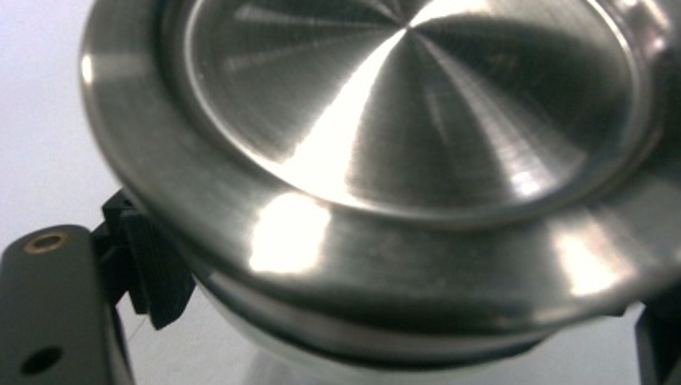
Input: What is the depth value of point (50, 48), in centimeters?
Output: Depth: 23.2 cm.
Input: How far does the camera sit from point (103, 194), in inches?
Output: About 7.0 in.
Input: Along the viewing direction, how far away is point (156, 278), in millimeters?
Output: 80 mm, roughly.
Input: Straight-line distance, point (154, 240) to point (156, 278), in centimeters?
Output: 0.9 cm
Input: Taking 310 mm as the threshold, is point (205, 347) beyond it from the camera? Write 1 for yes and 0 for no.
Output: 0
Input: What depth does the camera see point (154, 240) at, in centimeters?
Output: Looks like 7.8 cm.
